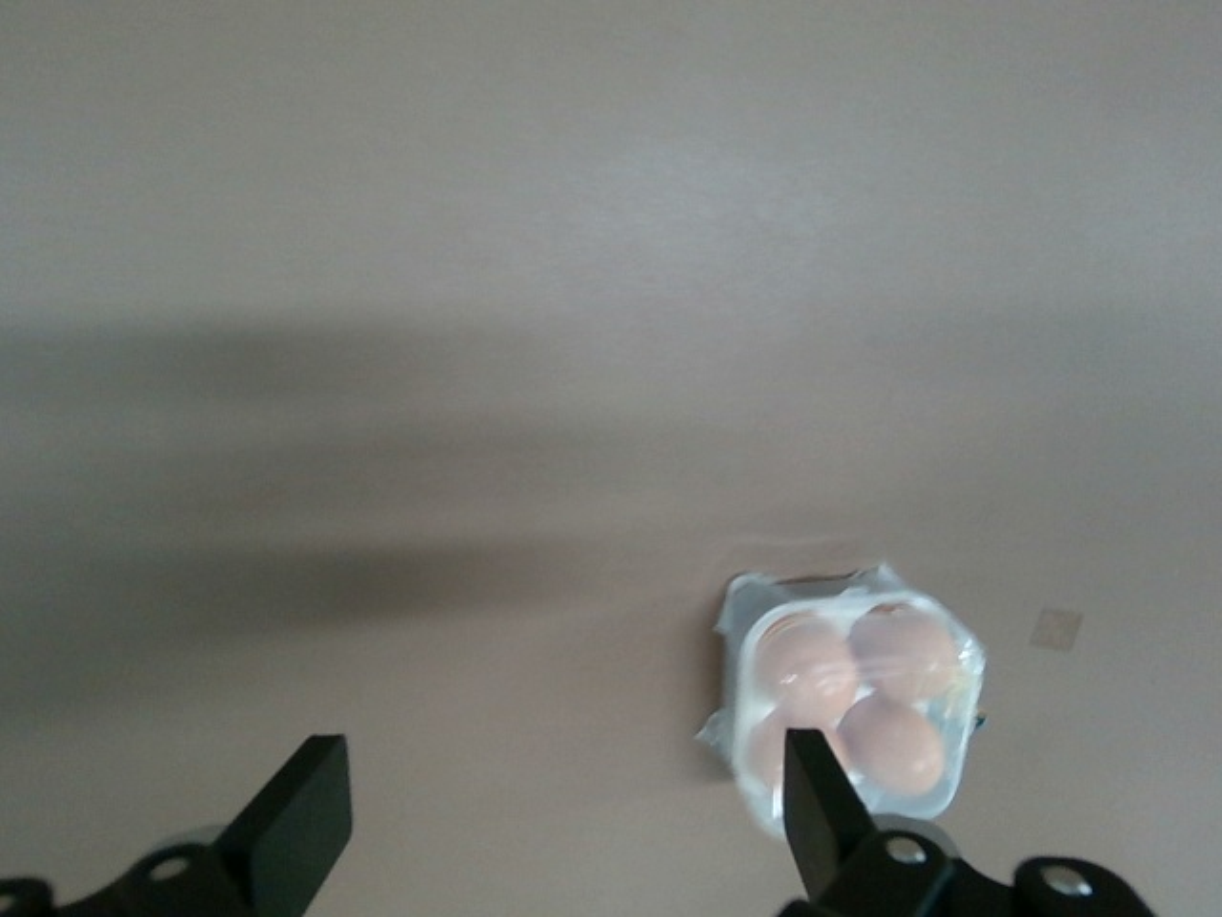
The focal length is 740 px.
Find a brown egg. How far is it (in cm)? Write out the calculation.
Location: (804, 660)
Endpoints: (772, 629), (845, 710)
Size in the image = √((845 − 772)² + (710 − 629)²) = 109 px
True size ≈ 4.6 cm
Depth = focal length × true size ÷ size in the image = 740 × 4.6 ÷ 109 = 31.2 cm
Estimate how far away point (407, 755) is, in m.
0.338
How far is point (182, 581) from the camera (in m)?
0.299
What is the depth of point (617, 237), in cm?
30.3
